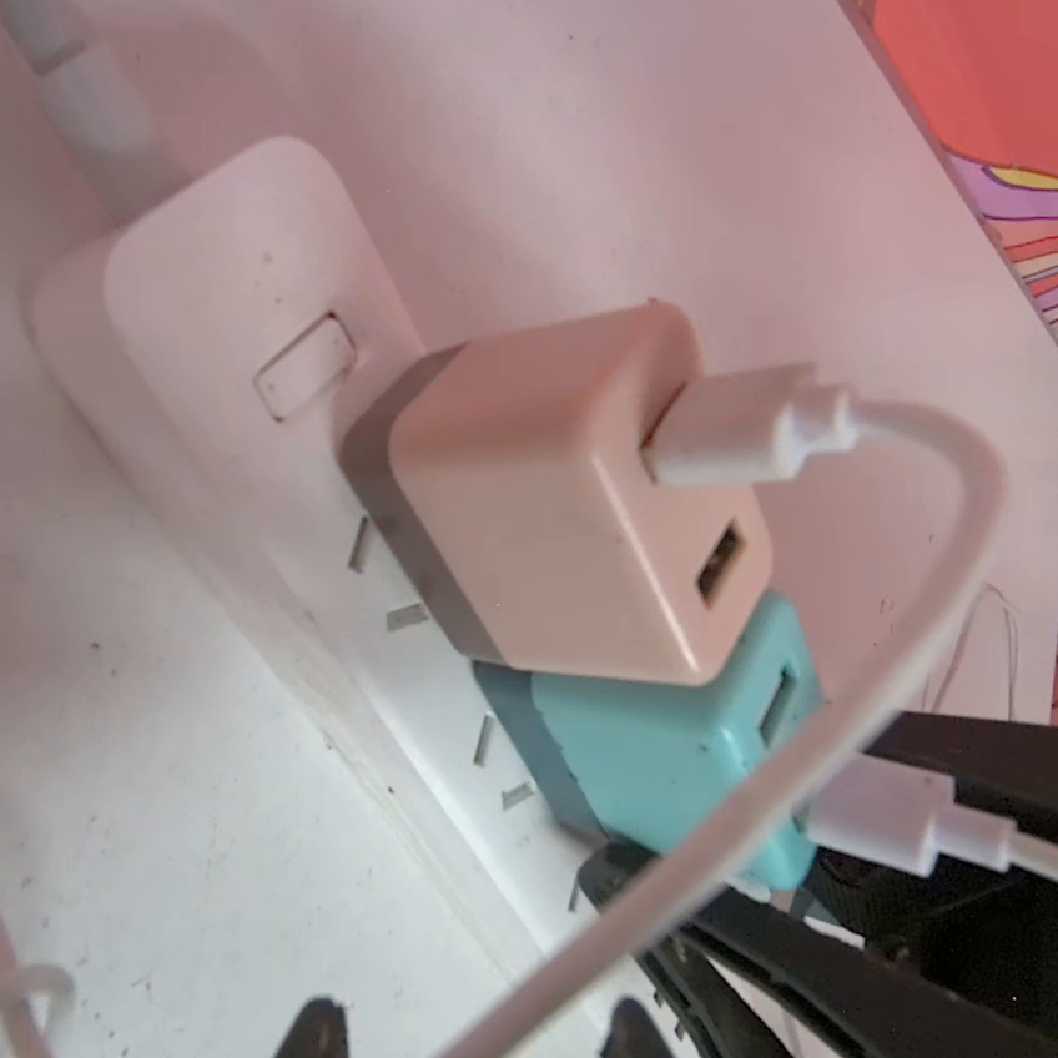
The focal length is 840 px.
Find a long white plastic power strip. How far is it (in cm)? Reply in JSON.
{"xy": [225, 278], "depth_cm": 10.5}
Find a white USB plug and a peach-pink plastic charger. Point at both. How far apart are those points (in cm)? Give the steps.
White USB plug: at (725, 436), depth ≈ 8.5 cm
Peach-pink plastic charger: at (557, 508), depth ≈ 9.4 cm
Gap in the image plane ≈ 1.7 cm
Depth gap = 9.4 − 8.5 = 0.9 cm
Straight-line distance = √(gap in the image plane² + depth gap²) = √(1.7² + 0.9²) = 1.9 cm
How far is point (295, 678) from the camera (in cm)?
13.7
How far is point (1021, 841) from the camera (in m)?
0.14
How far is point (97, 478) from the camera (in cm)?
11.9
